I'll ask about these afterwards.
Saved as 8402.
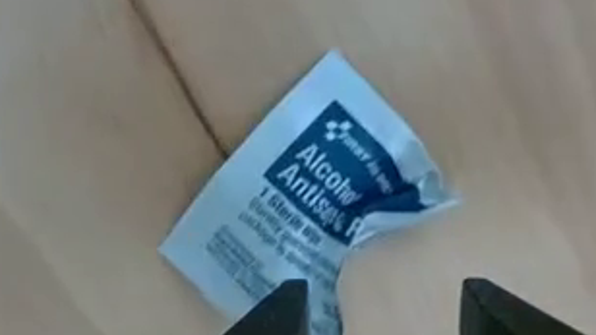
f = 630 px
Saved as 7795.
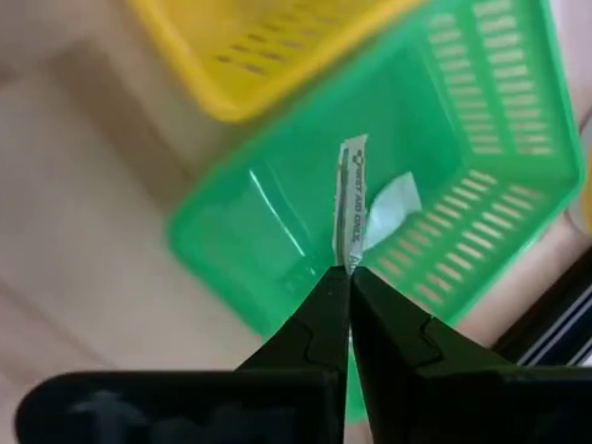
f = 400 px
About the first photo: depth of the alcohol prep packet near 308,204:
4.6 inches
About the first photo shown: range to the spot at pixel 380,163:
4.5 inches
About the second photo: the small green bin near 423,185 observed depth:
8.2 inches
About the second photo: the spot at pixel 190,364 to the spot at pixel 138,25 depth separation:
1.8 inches
